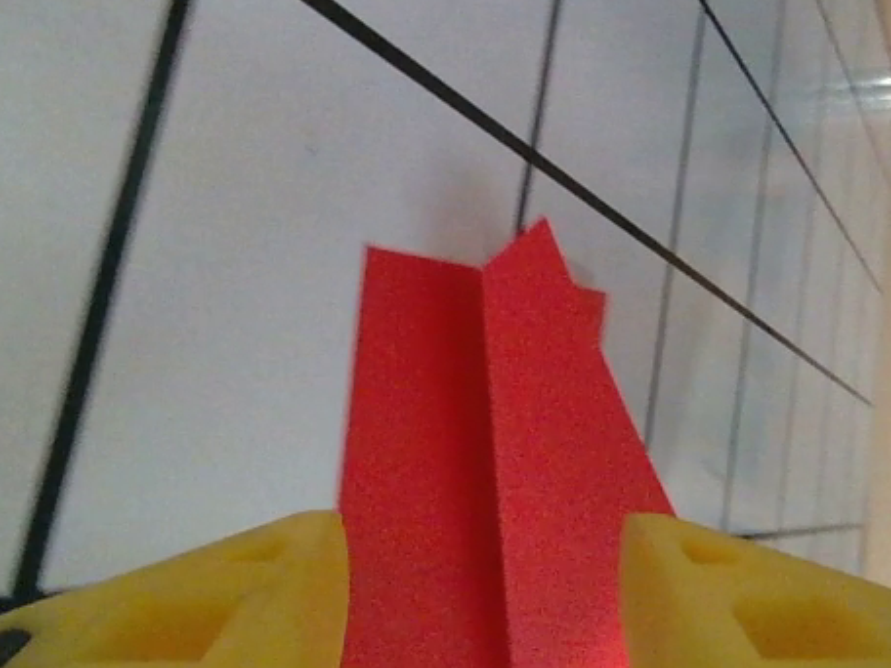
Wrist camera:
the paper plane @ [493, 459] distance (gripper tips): 8.9 centimetres
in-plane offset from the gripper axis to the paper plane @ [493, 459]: 0.4 centimetres right, 4.9 centimetres down
